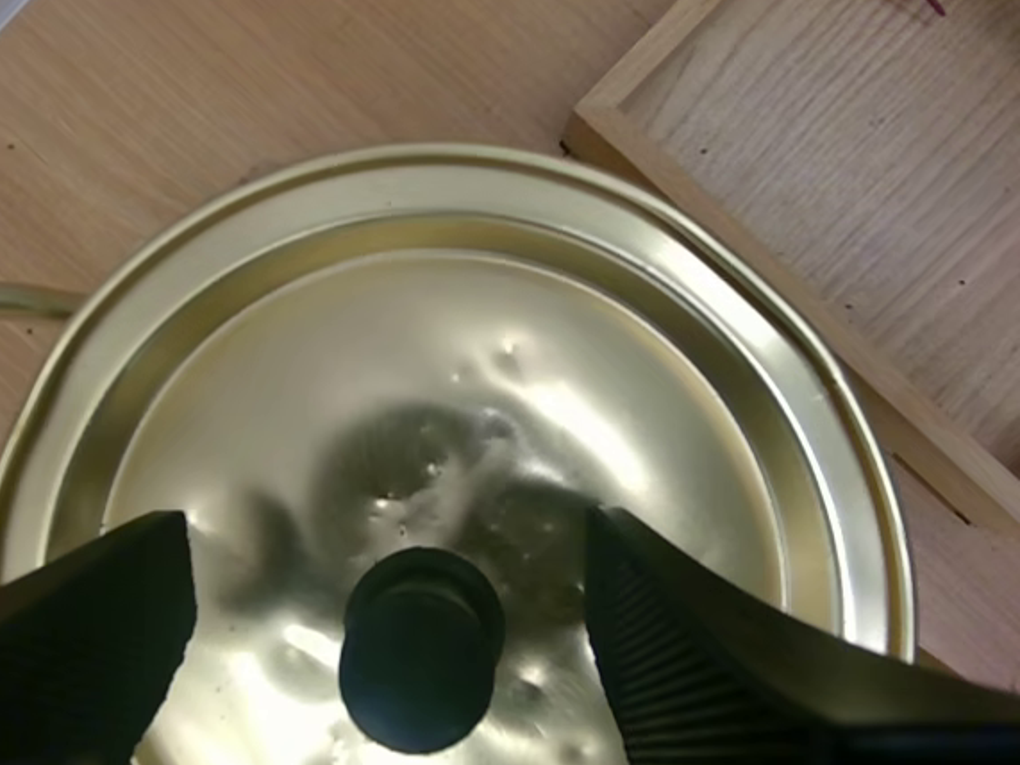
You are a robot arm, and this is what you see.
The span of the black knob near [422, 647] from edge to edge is 0.02m.
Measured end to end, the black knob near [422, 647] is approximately 0.03m.
